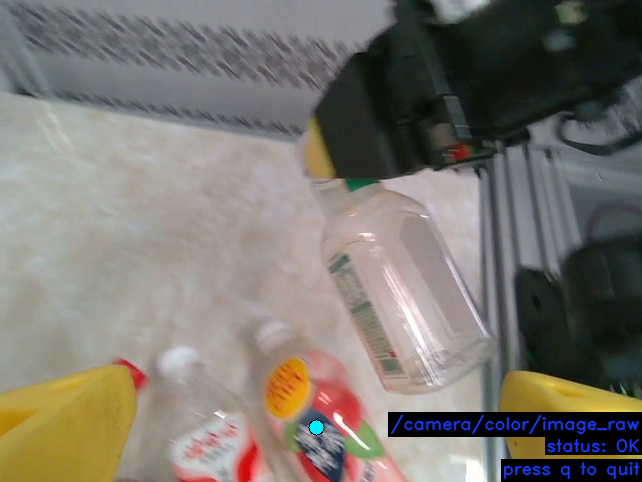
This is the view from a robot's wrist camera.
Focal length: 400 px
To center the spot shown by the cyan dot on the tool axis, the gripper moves 0.000 meters left and 0.151 meters down.
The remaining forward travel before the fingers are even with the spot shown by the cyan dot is 0.112 meters.
